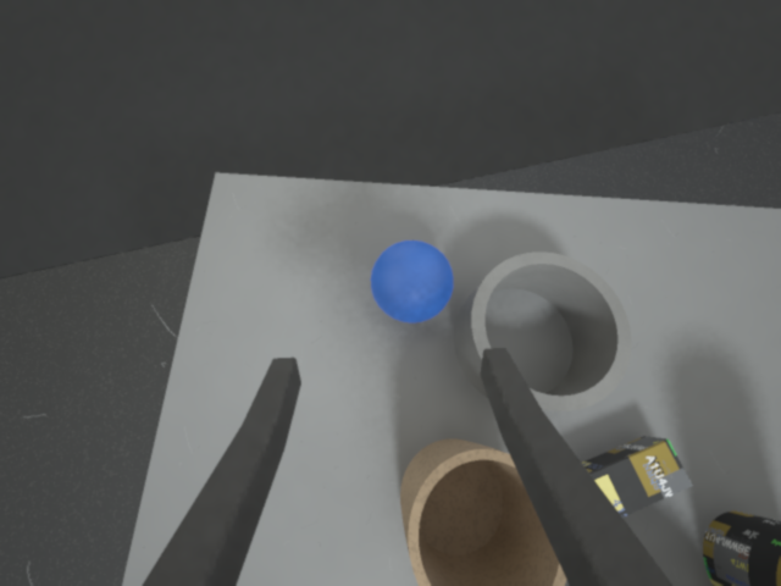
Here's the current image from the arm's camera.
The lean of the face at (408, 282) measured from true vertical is 67°.
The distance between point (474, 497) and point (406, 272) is 14.1cm.
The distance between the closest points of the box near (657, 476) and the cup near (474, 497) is 3.9cm.
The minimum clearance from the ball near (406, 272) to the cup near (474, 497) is 7.1cm.
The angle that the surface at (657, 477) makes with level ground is 0°.
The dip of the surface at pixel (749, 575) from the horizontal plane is 88°.
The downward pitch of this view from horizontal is 72°.
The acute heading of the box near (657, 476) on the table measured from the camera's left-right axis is 19°.
